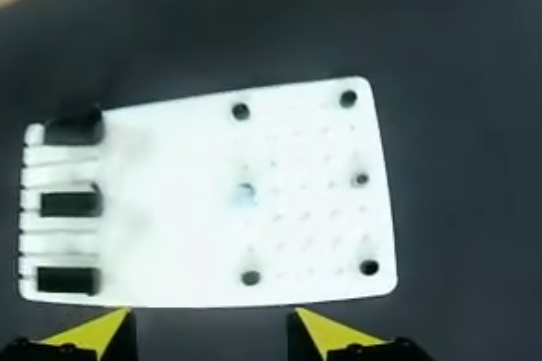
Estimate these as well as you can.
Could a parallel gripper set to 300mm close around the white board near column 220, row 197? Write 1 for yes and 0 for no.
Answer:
1
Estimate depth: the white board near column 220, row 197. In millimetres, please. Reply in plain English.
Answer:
Relative to the camera, the white board near column 220, row 197 sits at a depth of 279mm.
